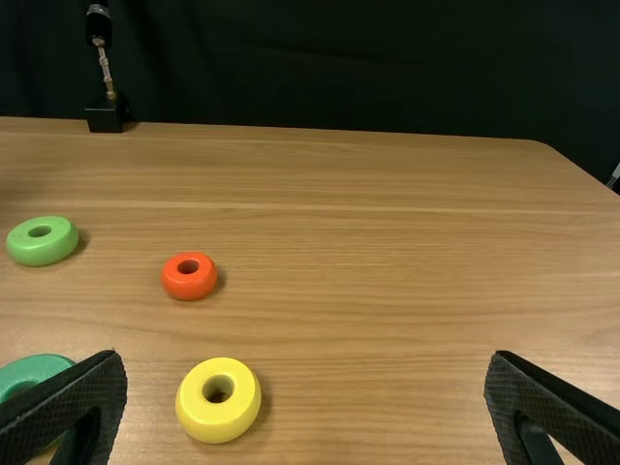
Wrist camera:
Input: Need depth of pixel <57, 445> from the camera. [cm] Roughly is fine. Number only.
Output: 20
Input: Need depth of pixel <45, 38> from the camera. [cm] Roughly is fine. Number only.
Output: 63
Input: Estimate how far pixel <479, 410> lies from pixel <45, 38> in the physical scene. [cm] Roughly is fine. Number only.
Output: 81
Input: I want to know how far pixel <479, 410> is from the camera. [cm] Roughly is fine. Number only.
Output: 24
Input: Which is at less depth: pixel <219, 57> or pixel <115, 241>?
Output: pixel <115, 241>
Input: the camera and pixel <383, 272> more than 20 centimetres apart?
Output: yes
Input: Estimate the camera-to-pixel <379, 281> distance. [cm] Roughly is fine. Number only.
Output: 33
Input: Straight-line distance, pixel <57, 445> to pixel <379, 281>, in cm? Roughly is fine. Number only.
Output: 25
